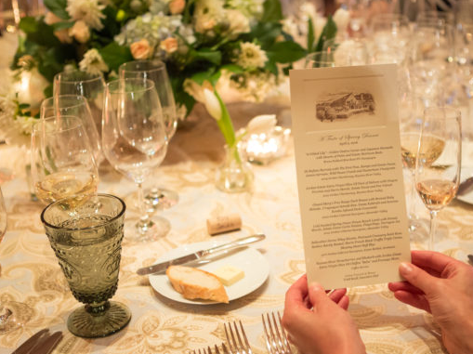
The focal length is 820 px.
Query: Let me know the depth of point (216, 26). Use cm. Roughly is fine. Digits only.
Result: 129
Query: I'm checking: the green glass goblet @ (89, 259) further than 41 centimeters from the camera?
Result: yes
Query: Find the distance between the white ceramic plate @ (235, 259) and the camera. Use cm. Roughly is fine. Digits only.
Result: 99
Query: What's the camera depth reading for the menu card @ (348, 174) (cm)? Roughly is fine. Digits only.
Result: 85
